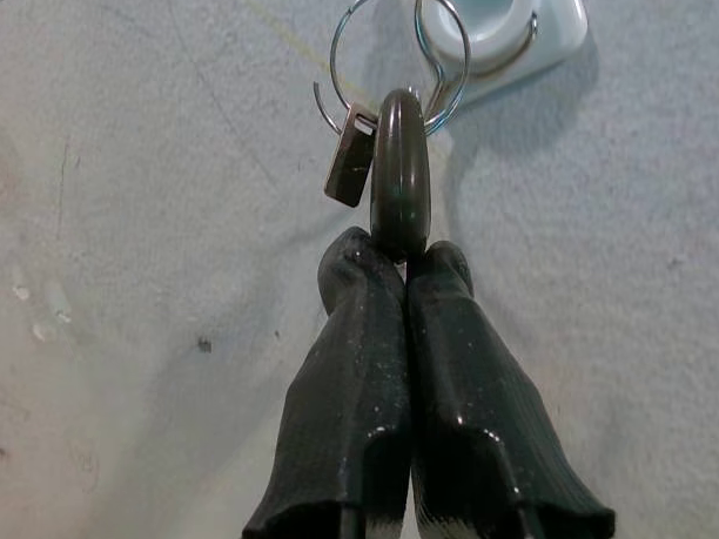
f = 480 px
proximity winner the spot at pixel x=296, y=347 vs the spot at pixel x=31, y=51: The spot at pixel x=296, y=347.
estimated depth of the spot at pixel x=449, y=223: 14 cm.
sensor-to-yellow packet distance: No yellow packet in this image.
